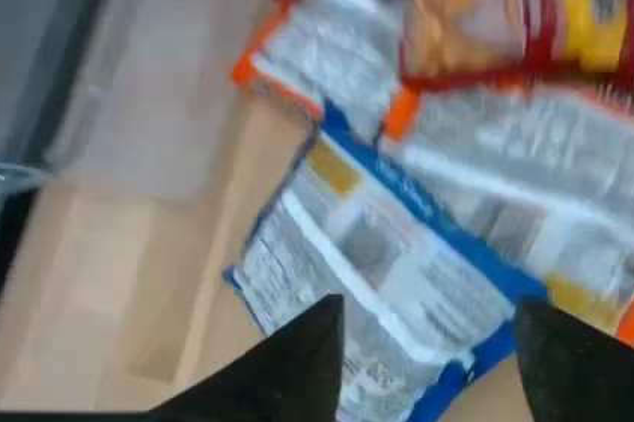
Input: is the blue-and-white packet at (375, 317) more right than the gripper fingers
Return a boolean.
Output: false
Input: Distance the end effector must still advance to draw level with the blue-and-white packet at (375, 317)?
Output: 87 millimeters
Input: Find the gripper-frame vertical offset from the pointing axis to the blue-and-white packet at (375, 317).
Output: 52 millimeters down
